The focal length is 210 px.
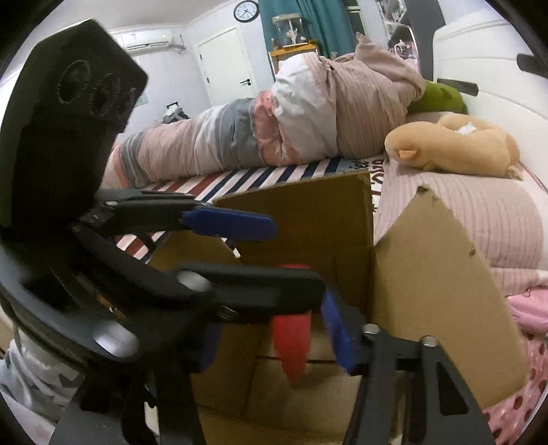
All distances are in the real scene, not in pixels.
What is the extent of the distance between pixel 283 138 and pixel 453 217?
566 mm

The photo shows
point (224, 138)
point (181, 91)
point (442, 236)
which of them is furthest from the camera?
point (181, 91)

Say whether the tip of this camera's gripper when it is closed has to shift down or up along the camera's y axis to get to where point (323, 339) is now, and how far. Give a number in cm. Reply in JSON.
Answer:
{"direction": "down", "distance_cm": 8.6}

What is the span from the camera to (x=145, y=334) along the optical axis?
0.038 metres

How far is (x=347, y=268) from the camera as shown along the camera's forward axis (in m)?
0.189

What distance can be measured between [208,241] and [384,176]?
1.541 ft

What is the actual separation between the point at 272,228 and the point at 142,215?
0.273 ft

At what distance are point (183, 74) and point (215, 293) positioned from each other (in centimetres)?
370.2

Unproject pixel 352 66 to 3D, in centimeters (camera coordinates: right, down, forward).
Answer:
(21.8, -45.9, 41.4)

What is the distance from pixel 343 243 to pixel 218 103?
12.290 ft

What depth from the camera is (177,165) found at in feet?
2.368

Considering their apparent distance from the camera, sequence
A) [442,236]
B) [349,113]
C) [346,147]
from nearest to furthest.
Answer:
1. [442,236]
2. [349,113]
3. [346,147]

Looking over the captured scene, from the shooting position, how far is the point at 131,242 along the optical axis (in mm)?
505

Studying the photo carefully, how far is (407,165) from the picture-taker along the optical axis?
36.7cm

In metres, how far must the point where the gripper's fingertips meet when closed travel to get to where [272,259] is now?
0.074

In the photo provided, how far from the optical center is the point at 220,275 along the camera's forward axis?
0.199 feet

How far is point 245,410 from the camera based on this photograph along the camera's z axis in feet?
0.553

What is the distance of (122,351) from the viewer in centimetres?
2.9

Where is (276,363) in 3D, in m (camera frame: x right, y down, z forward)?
(0.004, 0.148, 0.210)

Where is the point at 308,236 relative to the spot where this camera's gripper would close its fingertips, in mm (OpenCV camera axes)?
(28, -34, 48)

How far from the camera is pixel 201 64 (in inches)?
100.14

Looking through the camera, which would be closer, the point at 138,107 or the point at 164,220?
the point at 164,220

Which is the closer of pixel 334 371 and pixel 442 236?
pixel 442 236

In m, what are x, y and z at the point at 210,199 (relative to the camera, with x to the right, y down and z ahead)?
(-0.188, -0.104, 0.607)

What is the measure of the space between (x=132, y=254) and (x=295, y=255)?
476mm

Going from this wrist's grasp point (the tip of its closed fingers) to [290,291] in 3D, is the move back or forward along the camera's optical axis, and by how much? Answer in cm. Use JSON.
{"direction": "back", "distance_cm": 5.7}

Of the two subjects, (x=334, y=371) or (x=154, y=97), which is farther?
(x=154, y=97)
